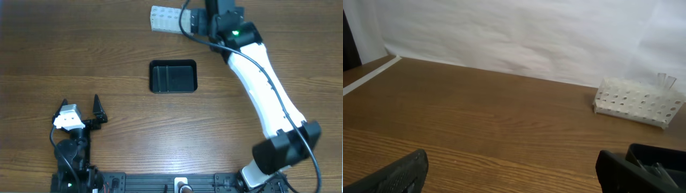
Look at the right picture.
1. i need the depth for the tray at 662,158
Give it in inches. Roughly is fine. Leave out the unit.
13
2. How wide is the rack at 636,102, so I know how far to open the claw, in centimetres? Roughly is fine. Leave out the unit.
9
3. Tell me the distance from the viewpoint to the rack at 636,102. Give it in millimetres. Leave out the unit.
428
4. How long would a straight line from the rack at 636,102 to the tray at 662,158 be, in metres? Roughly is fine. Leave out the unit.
0.15
